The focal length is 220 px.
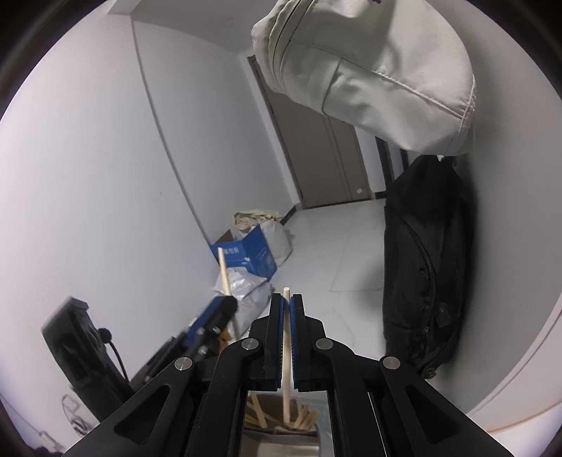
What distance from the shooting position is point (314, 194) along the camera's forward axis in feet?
8.002

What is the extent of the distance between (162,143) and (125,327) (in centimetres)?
105.5

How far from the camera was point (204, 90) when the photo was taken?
4.420ft

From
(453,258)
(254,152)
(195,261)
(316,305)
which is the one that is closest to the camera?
(453,258)

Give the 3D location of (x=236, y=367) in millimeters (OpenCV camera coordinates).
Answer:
(-17, 42, 64)

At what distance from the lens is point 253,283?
1247 mm

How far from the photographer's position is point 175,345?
172 millimetres

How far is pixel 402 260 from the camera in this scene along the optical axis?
258mm

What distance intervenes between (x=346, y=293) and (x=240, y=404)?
113.7cm

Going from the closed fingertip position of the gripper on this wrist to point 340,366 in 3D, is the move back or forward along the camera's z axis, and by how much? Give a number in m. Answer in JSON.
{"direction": "back", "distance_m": 0.065}

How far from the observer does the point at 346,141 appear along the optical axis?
1.961 m

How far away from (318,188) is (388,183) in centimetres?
172.4

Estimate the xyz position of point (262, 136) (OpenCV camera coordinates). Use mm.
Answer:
(-255, -1126, 2070)

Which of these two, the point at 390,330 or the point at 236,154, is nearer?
the point at 390,330

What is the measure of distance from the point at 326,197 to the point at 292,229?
1.989 feet

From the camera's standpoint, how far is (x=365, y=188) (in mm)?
2162

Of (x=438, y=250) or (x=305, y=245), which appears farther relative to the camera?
(x=305, y=245)

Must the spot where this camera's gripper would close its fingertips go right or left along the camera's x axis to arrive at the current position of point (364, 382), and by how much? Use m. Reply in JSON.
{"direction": "right", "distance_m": 0.024}

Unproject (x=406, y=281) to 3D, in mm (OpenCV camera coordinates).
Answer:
(158, 50, 254)

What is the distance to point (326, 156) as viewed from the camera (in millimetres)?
2136

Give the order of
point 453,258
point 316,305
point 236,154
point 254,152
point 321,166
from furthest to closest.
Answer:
point 321,166, point 254,152, point 236,154, point 316,305, point 453,258

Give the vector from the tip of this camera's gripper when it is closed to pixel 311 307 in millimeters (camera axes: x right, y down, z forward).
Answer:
(130, 302, 994)

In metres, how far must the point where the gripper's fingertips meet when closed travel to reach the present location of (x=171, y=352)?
0.135

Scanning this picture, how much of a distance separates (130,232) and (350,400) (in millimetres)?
1180

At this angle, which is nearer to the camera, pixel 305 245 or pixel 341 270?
pixel 341 270

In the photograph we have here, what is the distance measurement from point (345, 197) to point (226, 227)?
139.4 cm

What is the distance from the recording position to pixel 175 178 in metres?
1.154
